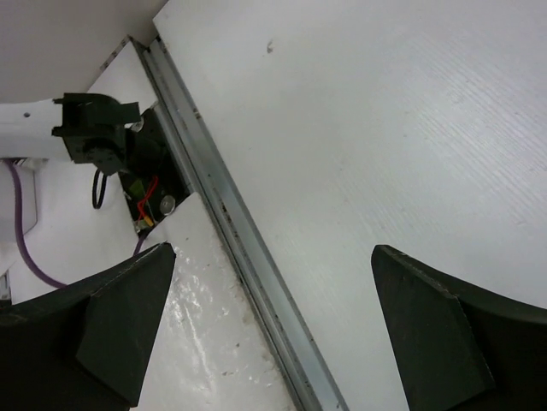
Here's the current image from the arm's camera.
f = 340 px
<question>What's the camera's distance to the table at (385, 128)? Use cm. Tell me briefly.</question>
<answer>35.3 centimetres.</answer>
<question>The rail at (209, 197) and pixel (419, 139): which is further from the camera? Answer in a sentence.</question>
<answer>The rail at (209, 197) is the farther one.</answer>
<question>is pixel (470, 348) nearer to camera compared to pixel (385, 140)
(Y/N)</question>
<answer>Y</answer>
<question>Depth of pixel (276, 340) from the viewer? Use cm. Tell me briefly.</question>
<answer>Maybe 36.7 centimetres.</answer>
<question>I need to know which of pixel (262, 332) and pixel (180, 210) is farther from the camera. Answer in a sentence.</question>
<answer>Pixel (180, 210) is the farther one.</answer>
<question>Could you estimate how far pixel (126, 242) is from the camera? Use cm. Tell me briefly.</question>
<answer>Approximately 52.4 centimetres.</answer>
